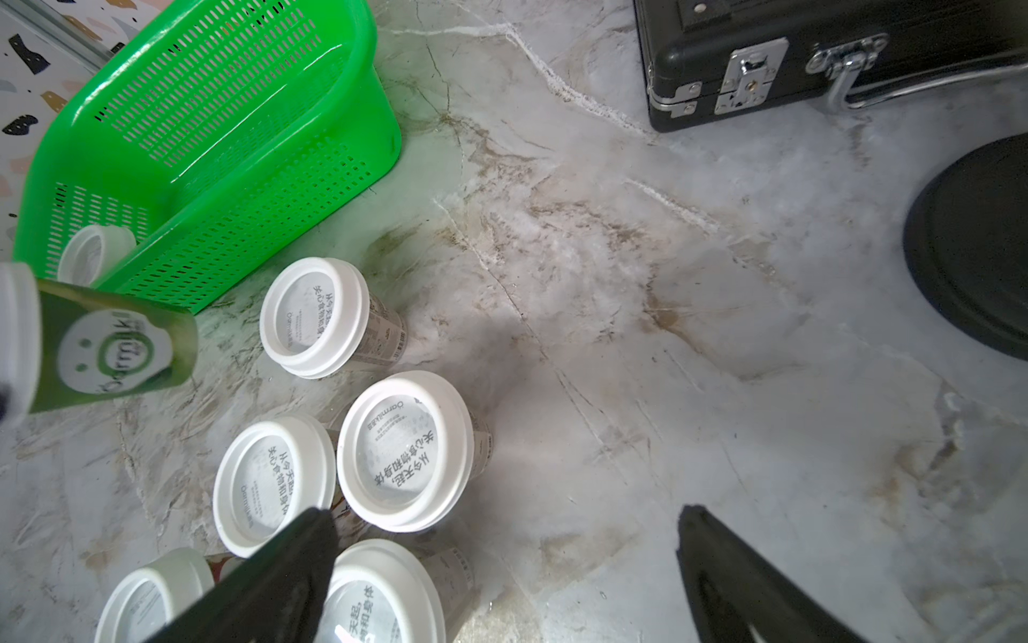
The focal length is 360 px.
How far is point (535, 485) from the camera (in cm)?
22.3
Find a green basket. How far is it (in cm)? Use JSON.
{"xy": [230, 128], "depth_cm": 42.0}
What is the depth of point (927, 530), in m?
0.165
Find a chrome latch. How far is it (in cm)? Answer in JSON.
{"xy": [755, 63], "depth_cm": 20.1}
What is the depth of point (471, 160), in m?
0.309
